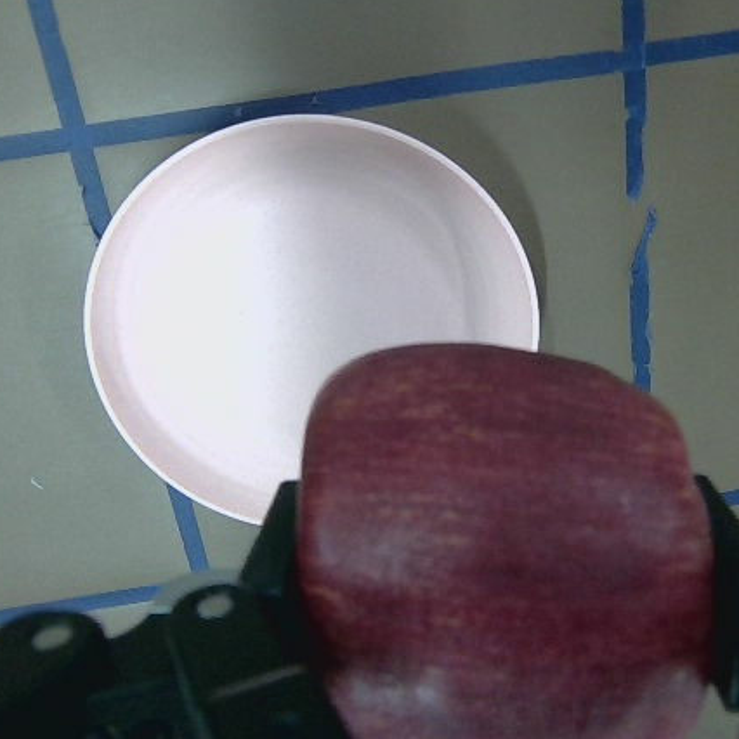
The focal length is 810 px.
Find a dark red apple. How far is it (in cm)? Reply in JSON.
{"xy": [507, 549], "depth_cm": 12.0}
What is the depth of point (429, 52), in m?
0.341
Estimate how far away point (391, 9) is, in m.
0.334
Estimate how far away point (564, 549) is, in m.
0.121
